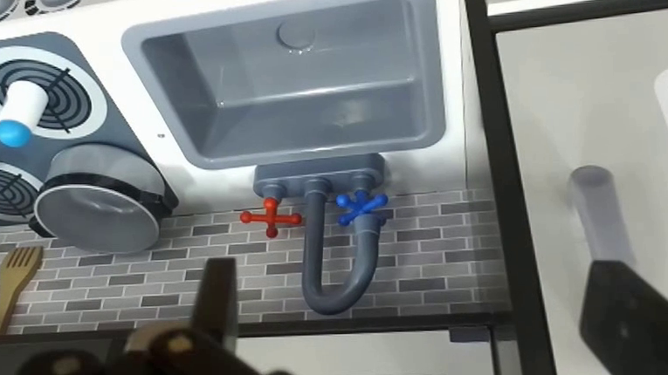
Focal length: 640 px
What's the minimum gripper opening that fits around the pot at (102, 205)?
4.5 in
